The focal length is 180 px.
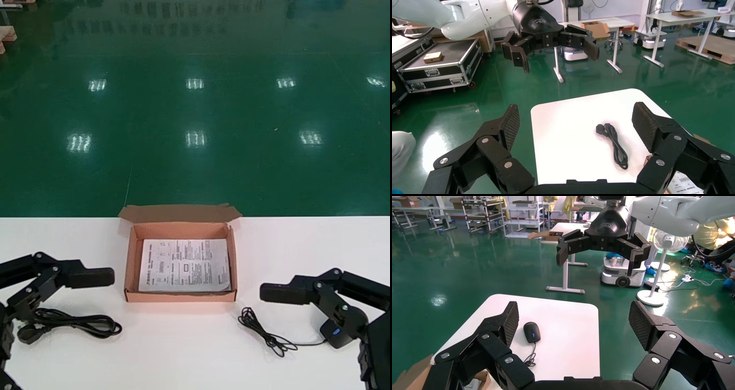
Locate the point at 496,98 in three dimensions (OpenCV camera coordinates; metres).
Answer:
(-0.795, 0.023, 2.166)

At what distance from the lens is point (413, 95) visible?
2.320m

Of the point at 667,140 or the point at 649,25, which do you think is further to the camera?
the point at 649,25

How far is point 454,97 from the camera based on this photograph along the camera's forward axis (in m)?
2.241

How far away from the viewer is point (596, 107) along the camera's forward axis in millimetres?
799

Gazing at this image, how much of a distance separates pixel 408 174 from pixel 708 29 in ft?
12.172

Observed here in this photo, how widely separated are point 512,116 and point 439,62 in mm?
2483

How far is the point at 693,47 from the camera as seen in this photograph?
290.2cm

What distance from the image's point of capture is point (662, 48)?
323.7 centimetres

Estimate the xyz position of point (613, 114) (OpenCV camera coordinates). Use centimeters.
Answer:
(20.8, 7.3, 76.3)

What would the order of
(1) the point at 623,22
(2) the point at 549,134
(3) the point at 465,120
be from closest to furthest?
(2) the point at 549,134 < (3) the point at 465,120 < (1) the point at 623,22

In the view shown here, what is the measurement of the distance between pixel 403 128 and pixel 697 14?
3729 mm

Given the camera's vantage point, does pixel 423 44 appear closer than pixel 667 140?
No

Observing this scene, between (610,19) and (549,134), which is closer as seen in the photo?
(549,134)

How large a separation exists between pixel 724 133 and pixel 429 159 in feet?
8.027

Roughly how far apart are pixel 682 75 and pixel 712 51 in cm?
72.1

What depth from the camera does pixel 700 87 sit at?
2.081m

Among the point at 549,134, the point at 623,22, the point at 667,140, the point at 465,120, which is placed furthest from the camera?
the point at 623,22

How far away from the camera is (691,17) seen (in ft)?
7.605

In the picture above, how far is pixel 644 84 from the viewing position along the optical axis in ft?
7.272

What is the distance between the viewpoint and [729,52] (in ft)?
8.122

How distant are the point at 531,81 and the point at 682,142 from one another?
2.433 metres

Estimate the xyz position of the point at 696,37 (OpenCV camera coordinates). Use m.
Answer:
(2.354, -1.057, 3.161)
